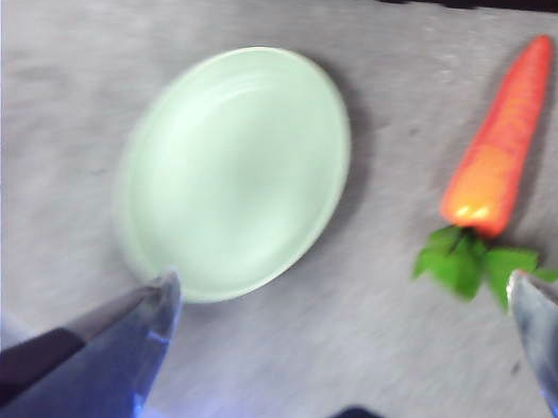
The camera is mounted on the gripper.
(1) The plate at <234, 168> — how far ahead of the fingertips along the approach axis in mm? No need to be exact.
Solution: About 254 millimeters.
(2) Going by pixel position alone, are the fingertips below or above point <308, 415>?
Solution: Above.
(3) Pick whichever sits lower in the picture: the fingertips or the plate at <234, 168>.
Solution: The fingertips.
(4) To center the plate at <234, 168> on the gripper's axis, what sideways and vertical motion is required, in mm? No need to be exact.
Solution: Left: 92 millimeters, down: 50 millimeters.
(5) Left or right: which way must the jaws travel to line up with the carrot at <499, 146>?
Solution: Right.
